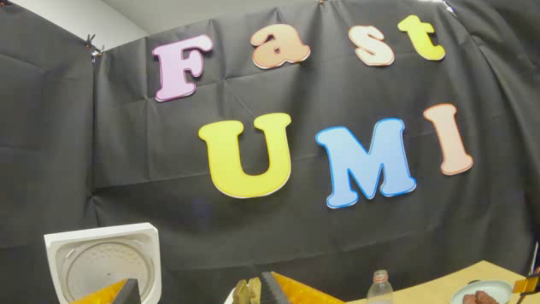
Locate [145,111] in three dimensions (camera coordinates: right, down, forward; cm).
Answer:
(-54.0, -21.0, 109.7)

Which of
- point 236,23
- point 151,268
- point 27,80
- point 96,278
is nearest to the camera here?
point 96,278

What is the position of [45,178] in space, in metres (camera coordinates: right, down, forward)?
(-0.870, 0.116, 0.799)

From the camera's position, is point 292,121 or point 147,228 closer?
point 147,228

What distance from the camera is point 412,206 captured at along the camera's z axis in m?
0.885

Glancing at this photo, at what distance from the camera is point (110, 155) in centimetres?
106.5

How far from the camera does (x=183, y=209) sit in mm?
970

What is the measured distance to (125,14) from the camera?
2654mm

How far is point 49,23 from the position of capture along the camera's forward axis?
0.888 metres

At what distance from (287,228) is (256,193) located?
180 mm

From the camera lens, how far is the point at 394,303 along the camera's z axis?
2.268ft

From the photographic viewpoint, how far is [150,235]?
0.537 m

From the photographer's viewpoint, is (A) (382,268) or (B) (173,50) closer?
(A) (382,268)

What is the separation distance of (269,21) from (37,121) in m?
1.148

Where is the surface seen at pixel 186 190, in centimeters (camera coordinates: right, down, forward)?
(-31.3, 16.9, 98.7)

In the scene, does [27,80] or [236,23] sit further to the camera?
[236,23]

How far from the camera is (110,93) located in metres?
1.157

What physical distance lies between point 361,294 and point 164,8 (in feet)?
11.454

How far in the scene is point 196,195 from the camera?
3.215 ft

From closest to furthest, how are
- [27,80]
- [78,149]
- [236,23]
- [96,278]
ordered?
[96,278]
[27,80]
[78,149]
[236,23]

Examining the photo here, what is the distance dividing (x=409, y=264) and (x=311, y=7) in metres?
1.275

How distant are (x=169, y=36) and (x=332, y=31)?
79.0 centimetres

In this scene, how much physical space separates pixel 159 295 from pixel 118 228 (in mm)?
242
